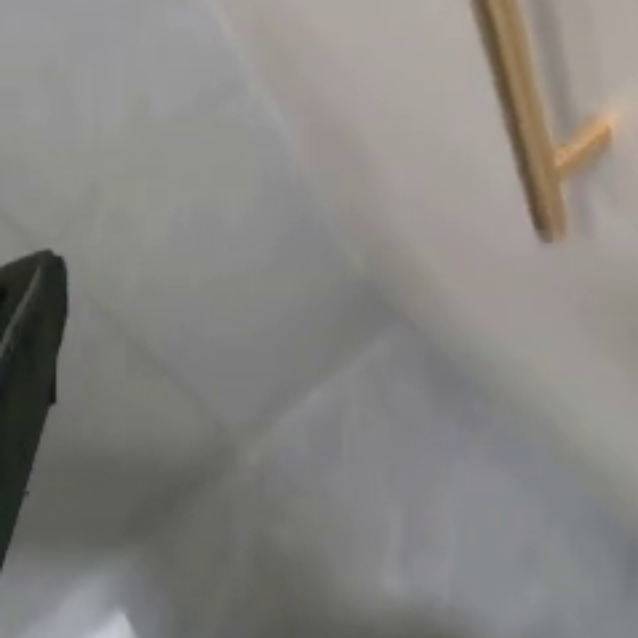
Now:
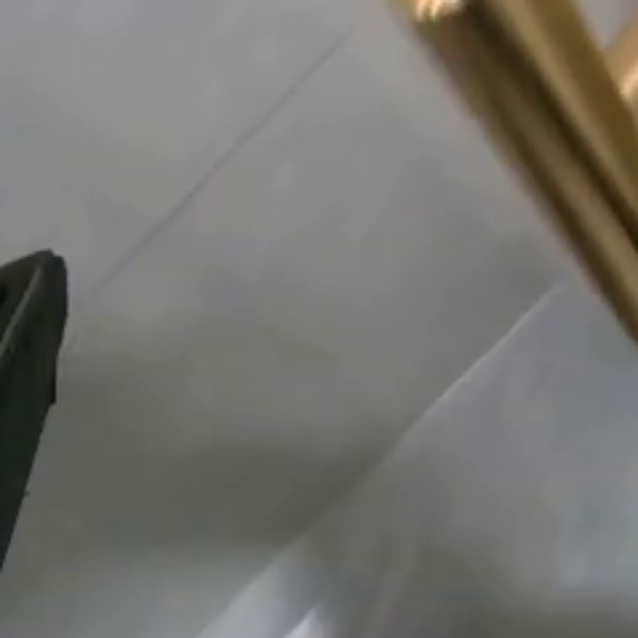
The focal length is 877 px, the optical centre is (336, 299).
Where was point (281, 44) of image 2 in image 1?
[178, 82]
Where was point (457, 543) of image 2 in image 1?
[287, 555]
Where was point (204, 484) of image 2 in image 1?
[47, 489]
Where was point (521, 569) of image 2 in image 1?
[345, 582]
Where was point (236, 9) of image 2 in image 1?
[140, 46]
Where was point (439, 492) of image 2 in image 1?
[272, 507]
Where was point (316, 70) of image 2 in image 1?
[206, 110]
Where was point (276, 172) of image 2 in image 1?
[157, 198]
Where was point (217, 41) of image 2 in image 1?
[119, 73]
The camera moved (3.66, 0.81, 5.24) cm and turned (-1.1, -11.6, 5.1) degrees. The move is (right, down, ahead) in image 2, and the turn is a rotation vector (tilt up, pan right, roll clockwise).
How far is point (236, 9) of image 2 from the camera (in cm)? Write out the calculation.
In image 1: (140, 46)
Lens distortion: small
Corrected for the turn = (140, 46) rotated by (1.1, 11.6, -5.1) degrees = (298, 45)
Parallax in x = 298 - 236 = 62 px
Pixels from centre = 298 - 336 = -38 px
Depth = (focal length * move right - pixels from centre * move ahead) / parallax = (877 * 3.66 - (-38) * 5.24) / 62 = (3209.82 - (-199.12)) / 62 = 3408.94 / 62 = 55.0 cm
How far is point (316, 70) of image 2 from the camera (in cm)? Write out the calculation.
In image 1: (206, 110)
Lens distortion: small
Corrected for the turn = (206, 110) rotated by (1.1, 11.6, -5.1) degrees = (367, 99)
Parallax in x = 367 - 316 = 51 px
Pixels from centre = 367 - 336 = 31 px
Depth = (focal length * move right - pixels from centre * move ahead) / parallax = (877 * 3.66 - 31 * 5.24) / 51 = (3209.82 - 162.44) / 51 = 3047.38 / 51 = 59.8 cm
